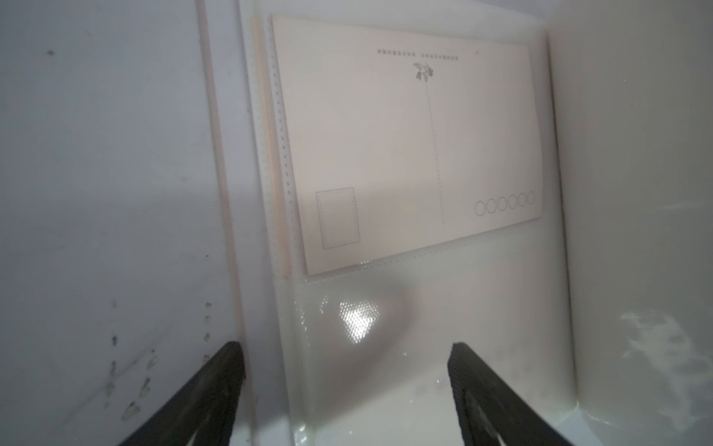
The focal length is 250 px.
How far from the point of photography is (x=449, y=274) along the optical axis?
0.121m

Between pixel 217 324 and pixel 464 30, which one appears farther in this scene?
pixel 464 30

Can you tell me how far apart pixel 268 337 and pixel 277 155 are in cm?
6.7

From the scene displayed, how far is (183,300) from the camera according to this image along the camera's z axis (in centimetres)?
8.8

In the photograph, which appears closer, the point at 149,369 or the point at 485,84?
the point at 149,369

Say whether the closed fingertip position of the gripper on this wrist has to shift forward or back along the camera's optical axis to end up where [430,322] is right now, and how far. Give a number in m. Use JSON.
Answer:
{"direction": "forward", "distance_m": 0.025}

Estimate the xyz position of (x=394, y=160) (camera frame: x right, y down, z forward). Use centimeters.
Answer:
(1.8, -2.4, 11.0)

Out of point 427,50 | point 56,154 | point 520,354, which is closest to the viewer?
point 56,154

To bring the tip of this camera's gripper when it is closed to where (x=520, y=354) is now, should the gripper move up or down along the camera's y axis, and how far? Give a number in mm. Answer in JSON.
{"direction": "down", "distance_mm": 20}

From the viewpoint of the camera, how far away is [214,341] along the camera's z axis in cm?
9.1

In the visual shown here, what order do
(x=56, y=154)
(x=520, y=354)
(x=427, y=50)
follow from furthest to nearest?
(x=520, y=354), (x=427, y=50), (x=56, y=154)

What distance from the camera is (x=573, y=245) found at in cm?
14.1

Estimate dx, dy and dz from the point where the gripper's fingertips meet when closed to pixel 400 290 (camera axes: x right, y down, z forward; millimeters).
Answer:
(21, -19, 18)

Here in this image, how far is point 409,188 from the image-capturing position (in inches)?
4.42

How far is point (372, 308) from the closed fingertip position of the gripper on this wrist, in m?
0.021

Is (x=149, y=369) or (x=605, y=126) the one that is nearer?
(x=149, y=369)

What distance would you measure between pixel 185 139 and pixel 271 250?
0.158 ft

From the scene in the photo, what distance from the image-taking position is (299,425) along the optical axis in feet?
0.332

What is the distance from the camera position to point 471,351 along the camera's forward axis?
0.284 ft

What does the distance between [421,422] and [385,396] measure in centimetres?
2.7

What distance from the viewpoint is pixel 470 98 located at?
0.409ft

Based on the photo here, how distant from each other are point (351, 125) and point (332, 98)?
0.012m

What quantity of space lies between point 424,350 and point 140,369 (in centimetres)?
11.2

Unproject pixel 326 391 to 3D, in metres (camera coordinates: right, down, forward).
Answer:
(-0.011, 0.068, 0.104)

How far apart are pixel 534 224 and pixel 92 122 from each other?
19.6 centimetres

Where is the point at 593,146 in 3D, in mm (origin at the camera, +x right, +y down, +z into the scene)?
(124, -34, 129)

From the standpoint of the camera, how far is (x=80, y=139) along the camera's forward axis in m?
0.079
